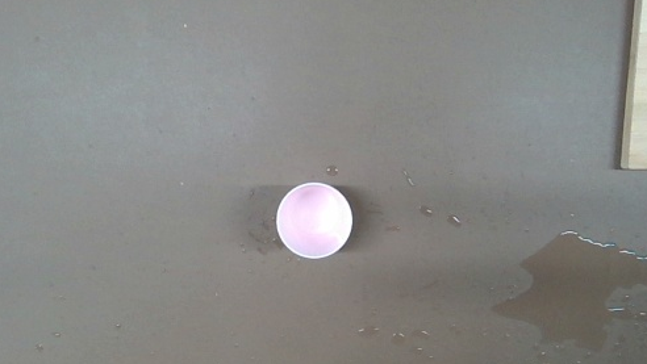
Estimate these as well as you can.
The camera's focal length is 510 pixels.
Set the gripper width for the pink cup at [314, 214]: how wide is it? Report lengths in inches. That'd be about 3.2 in.
